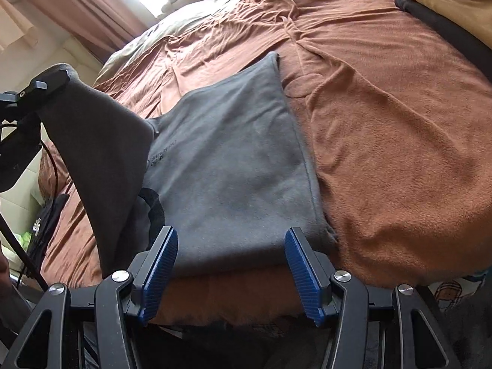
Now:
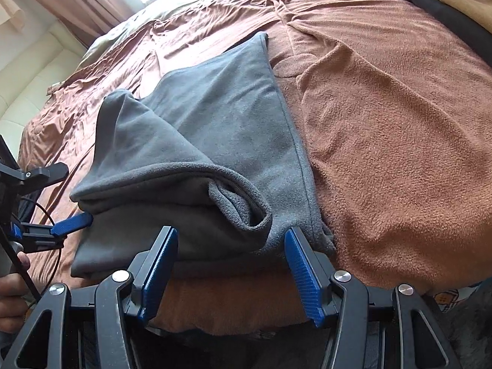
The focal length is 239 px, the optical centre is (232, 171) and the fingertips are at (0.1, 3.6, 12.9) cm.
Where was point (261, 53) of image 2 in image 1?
[274, 76]
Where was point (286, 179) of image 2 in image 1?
[297, 189]
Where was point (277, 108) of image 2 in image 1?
[289, 128]
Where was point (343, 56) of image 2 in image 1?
[346, 76]
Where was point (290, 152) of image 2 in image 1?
[300, 167]
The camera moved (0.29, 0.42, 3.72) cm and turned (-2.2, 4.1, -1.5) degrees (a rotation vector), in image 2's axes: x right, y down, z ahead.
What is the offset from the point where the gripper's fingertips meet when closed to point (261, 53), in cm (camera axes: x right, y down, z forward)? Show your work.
Match in image 1: (274, 76)
Lens distortion: too large to triangulate
Depth by eye ≈ 29.5 cm
Right of the camera ≈ 4.0 cm
Down from the camera ≈ -16.1 cm
From the fingertips = (right, down, depth) - fingertips = (4.0, -16.1, 29.5) - (0.1, 3.6, 12.9) = (3.9, -19.7, 16.6) cm
Would the fingertips close on that exact spot? no
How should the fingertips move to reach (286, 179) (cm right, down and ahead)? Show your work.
Match in image 1: (297, 189)
Lens distortion: small
Without the rotation = (297, 189) rotated by (2.2, -4.1, 1.5) degrees = (278, 181)
Disparity in x = 278 - 286 = -8 px, too small to triangulate
Depth by eye ≈ 16.9 cm
Right of the camera = (x - centre x) × depth / focal length = (286 - 232) × 16.9 / 239 = 3.8 cm
Down from the camera = (y - centre y) × depth / focal length = (179 - 171) × 16.9 / 239 = 0.6 cm
From the fingertips = (right, down, depth) - fingertips = (3.8, 0.6, 16.9) - (0.1, 3.6, 12.9) = (3.7, -3.0, 4.0) cm
Would the fingertips close on that exact spot? no
